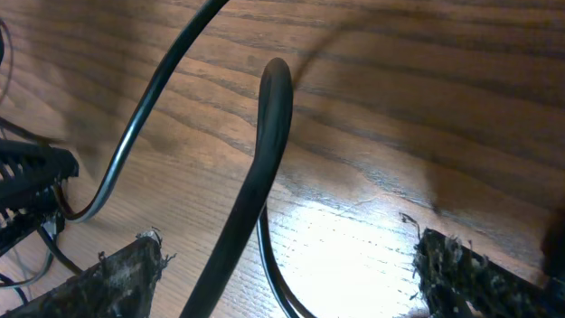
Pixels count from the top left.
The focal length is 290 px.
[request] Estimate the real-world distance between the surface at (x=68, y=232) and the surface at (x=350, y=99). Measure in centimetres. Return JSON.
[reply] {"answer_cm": 24.0}
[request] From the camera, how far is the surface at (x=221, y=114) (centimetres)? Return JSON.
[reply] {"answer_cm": 15.0}
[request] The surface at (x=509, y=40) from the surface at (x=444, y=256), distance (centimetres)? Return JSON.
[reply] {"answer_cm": 7.4}
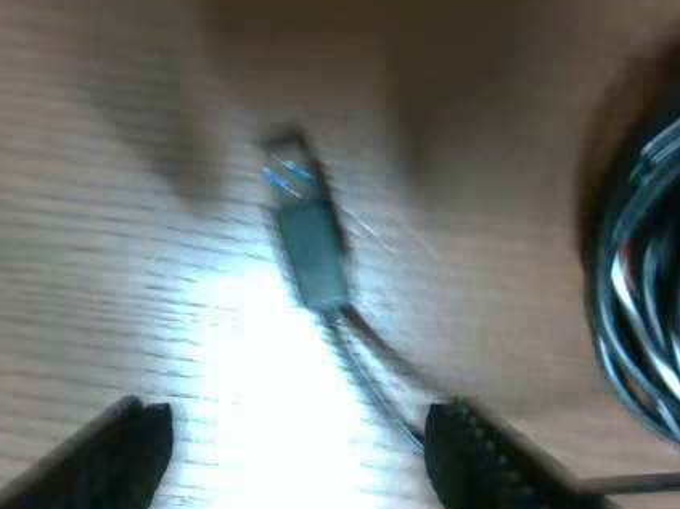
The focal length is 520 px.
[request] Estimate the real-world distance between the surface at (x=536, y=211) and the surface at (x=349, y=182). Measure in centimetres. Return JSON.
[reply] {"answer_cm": 4.8}
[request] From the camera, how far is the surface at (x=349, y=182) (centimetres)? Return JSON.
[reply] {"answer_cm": 12.8}
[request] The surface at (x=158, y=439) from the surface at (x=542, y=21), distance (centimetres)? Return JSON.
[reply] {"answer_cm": 11.4}
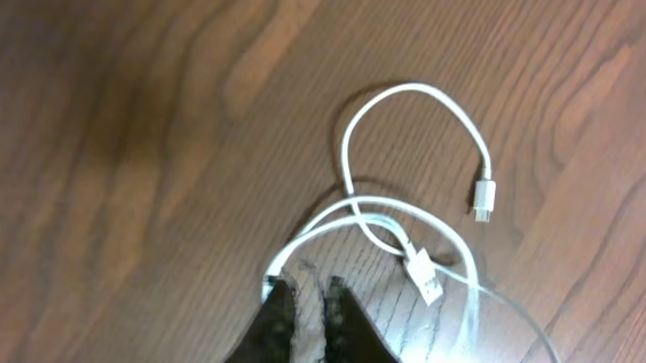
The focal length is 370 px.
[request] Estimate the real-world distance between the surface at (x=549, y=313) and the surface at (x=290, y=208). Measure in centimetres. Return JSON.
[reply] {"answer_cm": 17.3}
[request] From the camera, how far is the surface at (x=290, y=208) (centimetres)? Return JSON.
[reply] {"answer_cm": 20.2}
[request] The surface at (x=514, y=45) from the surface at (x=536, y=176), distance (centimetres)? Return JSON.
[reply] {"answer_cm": 8.2}
